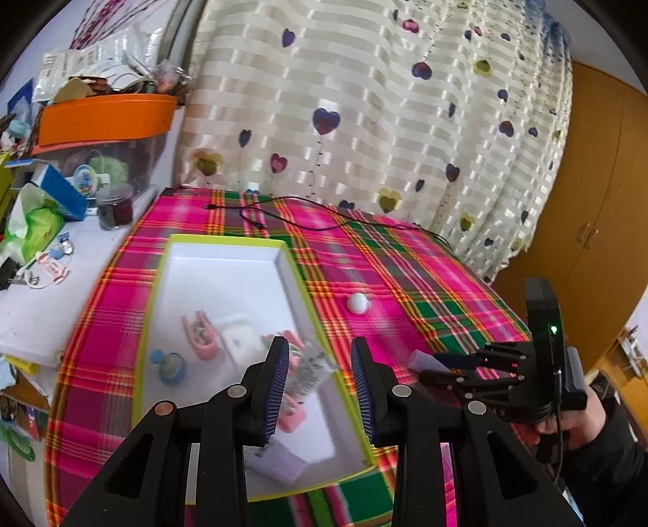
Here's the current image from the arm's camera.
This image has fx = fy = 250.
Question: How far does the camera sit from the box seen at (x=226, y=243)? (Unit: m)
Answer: 0.301 meters.

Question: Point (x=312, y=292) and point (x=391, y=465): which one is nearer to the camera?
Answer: Point (x=391, y=465).

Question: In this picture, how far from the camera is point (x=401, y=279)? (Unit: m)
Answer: 0.416 meters.

